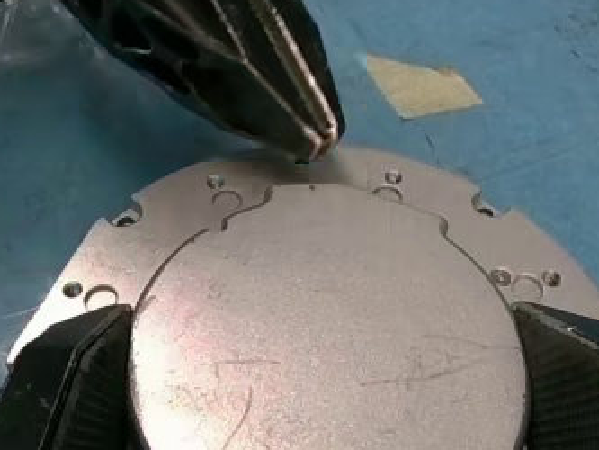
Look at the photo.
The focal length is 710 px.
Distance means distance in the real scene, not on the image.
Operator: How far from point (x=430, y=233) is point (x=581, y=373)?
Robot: approx. 3.2cm
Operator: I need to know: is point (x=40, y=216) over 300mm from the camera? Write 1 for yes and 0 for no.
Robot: 0
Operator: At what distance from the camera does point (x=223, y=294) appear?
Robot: approx. 10.1cm
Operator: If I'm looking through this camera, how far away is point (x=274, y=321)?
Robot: approx. 9.8cm
